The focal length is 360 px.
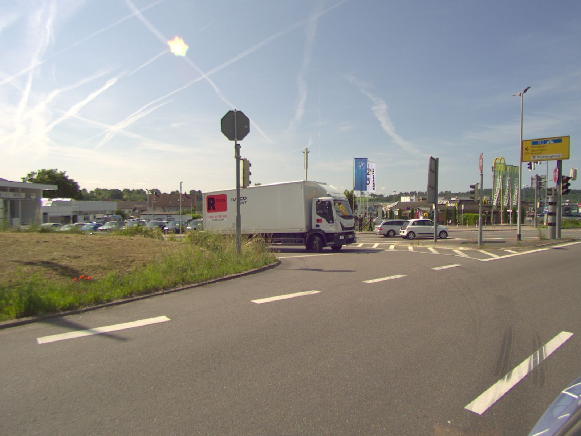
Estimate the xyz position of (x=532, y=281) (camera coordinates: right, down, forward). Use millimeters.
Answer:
(5469, 1371, 8280)

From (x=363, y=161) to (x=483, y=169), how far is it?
2291 centimetres

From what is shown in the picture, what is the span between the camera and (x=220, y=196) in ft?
69.6

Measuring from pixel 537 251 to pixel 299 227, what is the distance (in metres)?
10.2

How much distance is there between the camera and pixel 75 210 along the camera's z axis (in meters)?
70.5

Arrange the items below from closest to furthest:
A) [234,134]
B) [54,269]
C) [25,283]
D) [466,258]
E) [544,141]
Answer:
1. [25,283]
2. [54,269]
3. [234,134]
4. [466,258]
5. [544,141]

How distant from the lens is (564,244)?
60.6 ft

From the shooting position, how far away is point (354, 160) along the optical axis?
1603 inches

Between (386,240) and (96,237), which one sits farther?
(386,240)

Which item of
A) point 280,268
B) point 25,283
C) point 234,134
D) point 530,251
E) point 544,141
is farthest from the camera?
point 544,141

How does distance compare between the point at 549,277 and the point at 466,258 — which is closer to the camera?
the point at 549,277

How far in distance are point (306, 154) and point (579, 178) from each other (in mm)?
33655

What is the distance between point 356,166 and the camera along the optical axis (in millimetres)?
40575

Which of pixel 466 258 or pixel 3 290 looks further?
pixel 466 258

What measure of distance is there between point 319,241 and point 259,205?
4067mm

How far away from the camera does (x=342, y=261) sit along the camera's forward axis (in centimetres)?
1260

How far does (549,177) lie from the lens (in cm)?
4486

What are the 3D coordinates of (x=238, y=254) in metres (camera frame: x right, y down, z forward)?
(-1.56, 1.07, 10.90)

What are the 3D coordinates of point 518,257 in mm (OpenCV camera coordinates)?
(8137, 1332, 13022)

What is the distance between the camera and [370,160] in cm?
4297

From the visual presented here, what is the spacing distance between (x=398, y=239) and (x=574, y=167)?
1074 inches

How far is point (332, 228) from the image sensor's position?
17553 millimetres

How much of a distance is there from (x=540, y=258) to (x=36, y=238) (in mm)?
18199
